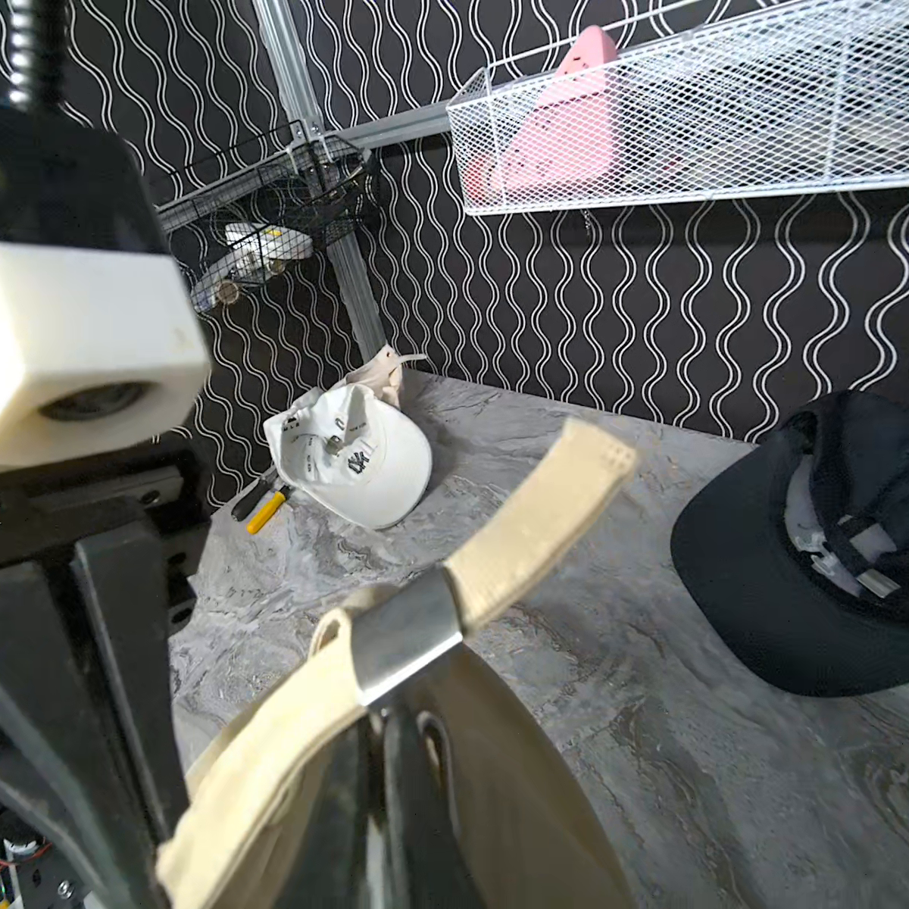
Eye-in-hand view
How wide should I open the fingers to get around the white cap at (351,452)? -> 16.6 cm or so.
Figure out the length of the white cap at (351,452). -> Around 23.6 cm, longest side.
ok so the beige strap at (260,752) and the white cap at (351,452), which one is further away from the camera in this shot -> The white cap lies farther out.
